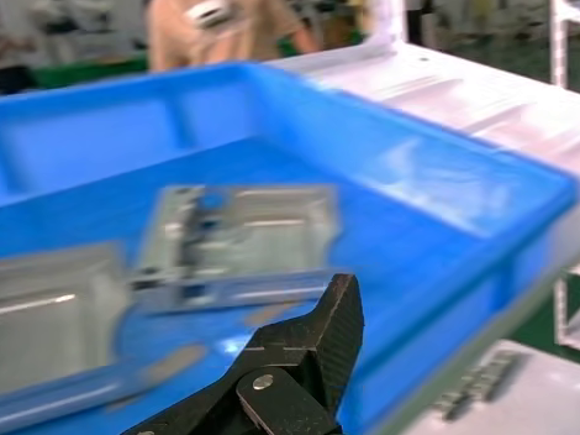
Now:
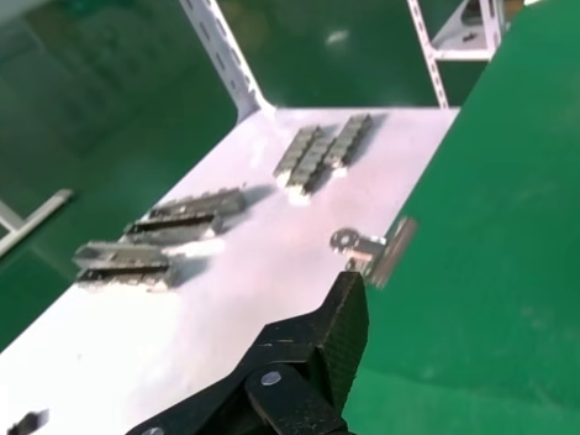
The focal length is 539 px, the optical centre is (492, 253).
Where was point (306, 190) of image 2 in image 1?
[447, 418]
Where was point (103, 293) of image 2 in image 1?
out of view
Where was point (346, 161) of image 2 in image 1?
[489, 397]
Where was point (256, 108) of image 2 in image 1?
hidden
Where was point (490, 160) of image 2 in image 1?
out of view
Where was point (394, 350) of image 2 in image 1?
out of view
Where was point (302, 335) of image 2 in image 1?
on the gripper
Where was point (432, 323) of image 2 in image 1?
out of view
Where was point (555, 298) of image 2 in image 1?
out of view
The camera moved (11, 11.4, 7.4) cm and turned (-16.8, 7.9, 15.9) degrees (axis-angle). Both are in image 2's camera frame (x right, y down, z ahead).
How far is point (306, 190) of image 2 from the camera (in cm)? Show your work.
Same point in image 1: (447, 418)
Lens distortion: small
With the camera's turn undone = (447, 418) rotated by (16.8, -7.9, -15.9) degrees = (400, 274)
Disparity in x = 400 - 306 = 94 px
Pixels from centre = 400 - 492 = -92 px
Depth = (focal length × move right - pixels from centre × move ahead) / disparity = (539 × 11 - (-92) × 7.4) / 94 = (5929 - (-680.8)) / 94 = 6609.8 / 94 = 70.3 cm
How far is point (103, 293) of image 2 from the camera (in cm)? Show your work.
Same point in image 1: out of view, so can't triangulate
Estimated depth ≈ 64.7 cm
